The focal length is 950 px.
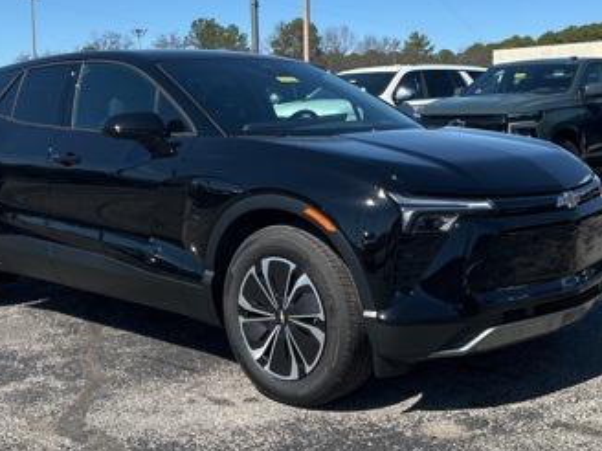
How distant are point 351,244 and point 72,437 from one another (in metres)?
1.38

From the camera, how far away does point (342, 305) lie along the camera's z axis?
152 inches

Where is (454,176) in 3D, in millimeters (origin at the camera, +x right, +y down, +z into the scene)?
(635, -202, 3907)

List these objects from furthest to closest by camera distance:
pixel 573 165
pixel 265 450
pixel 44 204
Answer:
pixel 44 204, pixel 573 165, pixel 265 450

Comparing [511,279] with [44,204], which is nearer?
[511,279]

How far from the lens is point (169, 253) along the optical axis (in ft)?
15.1

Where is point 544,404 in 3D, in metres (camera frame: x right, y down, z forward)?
(1.06, 0.78, 4.17)

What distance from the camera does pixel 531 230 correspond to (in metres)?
3.97

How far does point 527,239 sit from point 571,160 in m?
0.77

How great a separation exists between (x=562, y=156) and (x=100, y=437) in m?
2.45

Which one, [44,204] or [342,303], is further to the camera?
[44,204]

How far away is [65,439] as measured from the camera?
12.8ft

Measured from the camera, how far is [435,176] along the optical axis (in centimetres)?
388

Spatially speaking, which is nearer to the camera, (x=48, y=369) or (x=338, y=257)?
(x=338, y=257)

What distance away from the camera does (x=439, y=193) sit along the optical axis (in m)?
3.82

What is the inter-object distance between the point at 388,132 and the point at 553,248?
109 cm

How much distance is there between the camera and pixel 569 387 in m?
4.38

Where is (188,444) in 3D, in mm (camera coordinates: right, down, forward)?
(-446, 865, 3814)

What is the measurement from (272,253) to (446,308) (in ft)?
2.64

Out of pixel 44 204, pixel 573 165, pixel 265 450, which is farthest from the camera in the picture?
pixel 44 204

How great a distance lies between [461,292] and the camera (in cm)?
379

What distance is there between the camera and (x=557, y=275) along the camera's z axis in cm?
410

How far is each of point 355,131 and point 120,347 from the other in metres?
1.76
